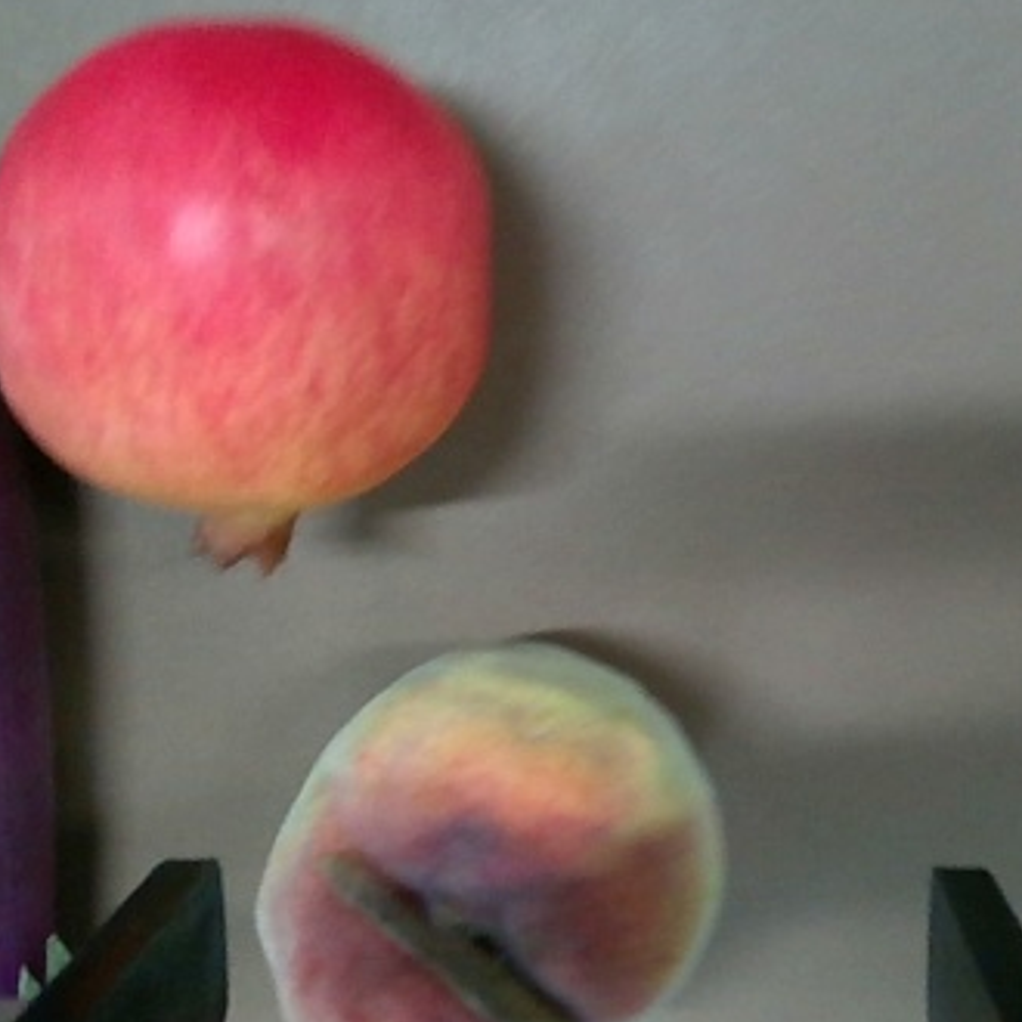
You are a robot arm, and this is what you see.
**With the wrist camera held in place, toward which side should the red fruit @ (236,277) be moved to centre it horizontally in the image?**
right

**Compared to the red fruit @ (236,277), which way vertically is the peach @ (490,890) in the image, down or up?**
down

**Horizontally in the photo, is the path from the peach @ (490,890) to the red fruit @ (236,277) to the right or to the left?**
left

**Is the red fruit @ (236,277) narrow enough to grasp if the fingers open to 6 inches? Return a boolean.**
true

